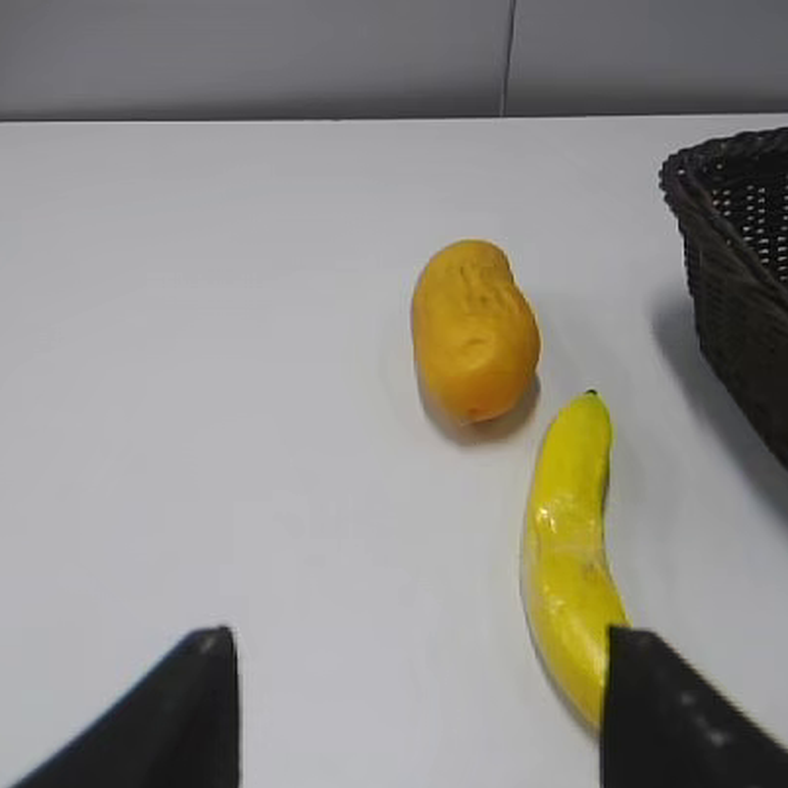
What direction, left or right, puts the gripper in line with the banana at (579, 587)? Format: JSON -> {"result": "right"}
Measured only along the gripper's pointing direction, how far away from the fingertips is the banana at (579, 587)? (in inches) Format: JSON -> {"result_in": 7.3}
